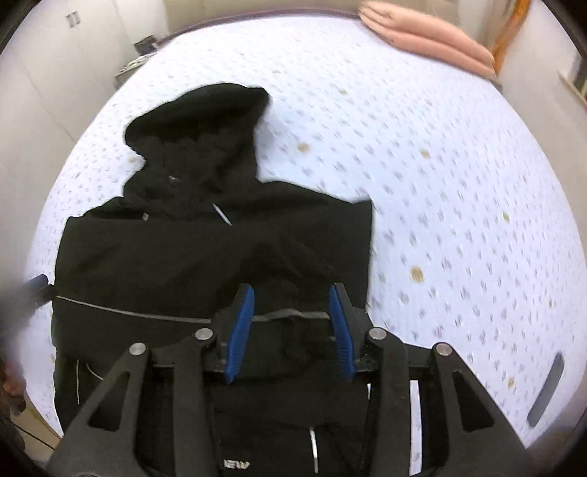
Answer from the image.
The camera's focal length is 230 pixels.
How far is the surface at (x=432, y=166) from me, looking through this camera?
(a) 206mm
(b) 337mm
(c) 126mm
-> b
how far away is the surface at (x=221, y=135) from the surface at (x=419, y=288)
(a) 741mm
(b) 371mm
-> b
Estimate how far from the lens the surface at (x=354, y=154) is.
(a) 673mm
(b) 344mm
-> b
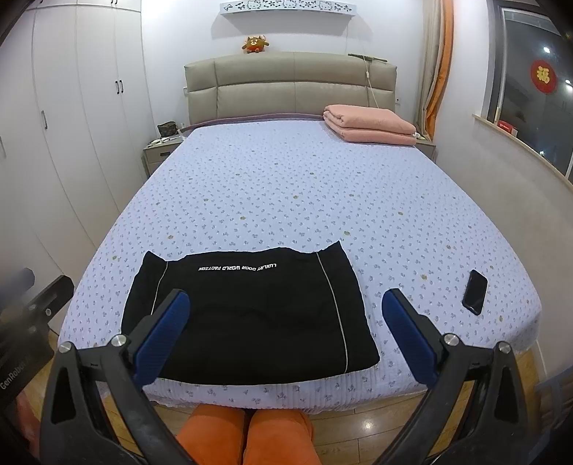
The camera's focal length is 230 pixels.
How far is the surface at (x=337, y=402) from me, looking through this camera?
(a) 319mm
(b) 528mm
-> a
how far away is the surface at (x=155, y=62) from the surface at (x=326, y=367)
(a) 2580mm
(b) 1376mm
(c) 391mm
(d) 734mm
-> a
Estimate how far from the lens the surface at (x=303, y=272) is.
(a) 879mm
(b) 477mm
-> b
